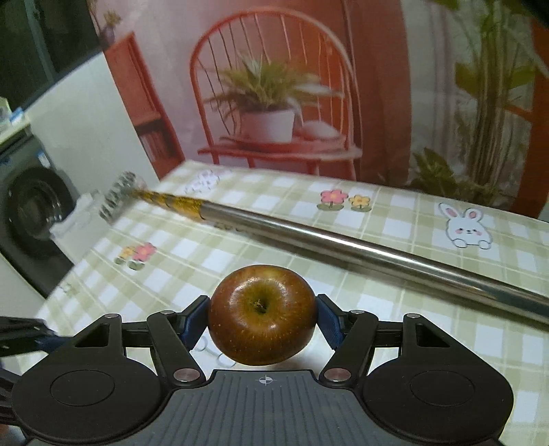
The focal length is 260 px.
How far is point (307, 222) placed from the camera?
1.157 ft

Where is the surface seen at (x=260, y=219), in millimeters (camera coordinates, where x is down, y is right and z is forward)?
(-26, -6, 334)

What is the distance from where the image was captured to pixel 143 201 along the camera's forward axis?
513 mm

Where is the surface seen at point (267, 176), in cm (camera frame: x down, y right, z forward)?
(-11.7, 0.6, 46.8)

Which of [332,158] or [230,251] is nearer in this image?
[230,251]

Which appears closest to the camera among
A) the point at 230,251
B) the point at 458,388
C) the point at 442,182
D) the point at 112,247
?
the point at 458,388

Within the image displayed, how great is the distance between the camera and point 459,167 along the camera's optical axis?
0.426 m

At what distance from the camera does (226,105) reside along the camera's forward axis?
59.1cm

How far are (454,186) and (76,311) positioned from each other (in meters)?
0.796

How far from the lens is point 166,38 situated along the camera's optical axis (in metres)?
0.480

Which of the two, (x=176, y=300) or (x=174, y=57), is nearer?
(x=176, y=300)

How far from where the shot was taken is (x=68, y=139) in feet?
3.426

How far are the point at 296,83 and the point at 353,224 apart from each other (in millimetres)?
354

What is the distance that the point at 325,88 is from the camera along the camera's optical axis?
46.2cm

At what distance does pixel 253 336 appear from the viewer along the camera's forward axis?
0.108 m

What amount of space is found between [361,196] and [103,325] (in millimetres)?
369

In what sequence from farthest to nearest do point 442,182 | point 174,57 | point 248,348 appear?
1. point 174,57
2. point 442,182
3. point 248,348

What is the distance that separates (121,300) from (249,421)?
0.353 m

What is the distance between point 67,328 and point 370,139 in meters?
0.695

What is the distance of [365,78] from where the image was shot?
40.7cm

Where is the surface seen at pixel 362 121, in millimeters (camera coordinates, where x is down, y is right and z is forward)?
(-254, 211, 481)

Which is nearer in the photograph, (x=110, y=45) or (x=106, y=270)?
(x=106, y=270)

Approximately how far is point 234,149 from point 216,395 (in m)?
0.708
